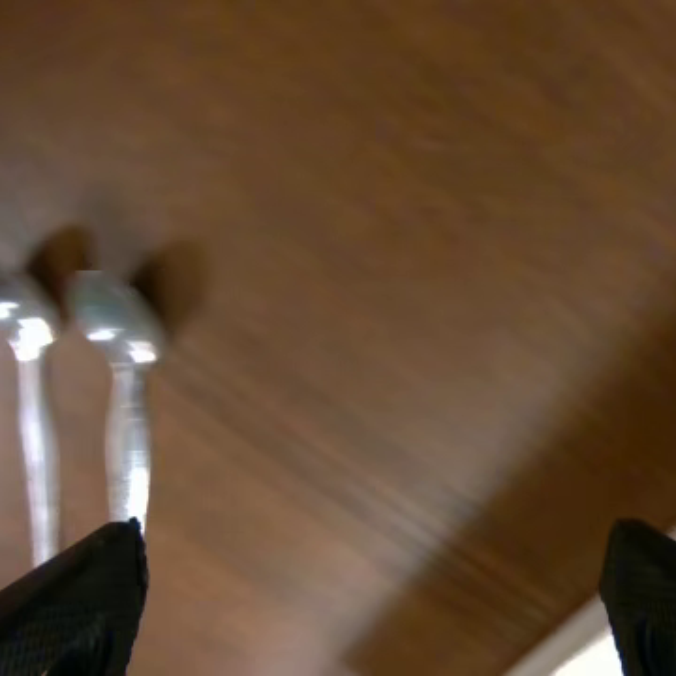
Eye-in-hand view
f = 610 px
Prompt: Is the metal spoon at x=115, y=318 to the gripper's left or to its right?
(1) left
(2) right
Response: (1)

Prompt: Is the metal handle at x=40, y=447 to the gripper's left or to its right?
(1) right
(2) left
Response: (2)

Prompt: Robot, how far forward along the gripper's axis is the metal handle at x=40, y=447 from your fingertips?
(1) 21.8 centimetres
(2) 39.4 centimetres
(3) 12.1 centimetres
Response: (3)

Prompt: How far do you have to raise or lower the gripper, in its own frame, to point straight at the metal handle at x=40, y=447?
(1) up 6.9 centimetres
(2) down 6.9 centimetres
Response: (2)

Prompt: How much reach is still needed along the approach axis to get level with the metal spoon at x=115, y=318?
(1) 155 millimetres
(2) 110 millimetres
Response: (2)

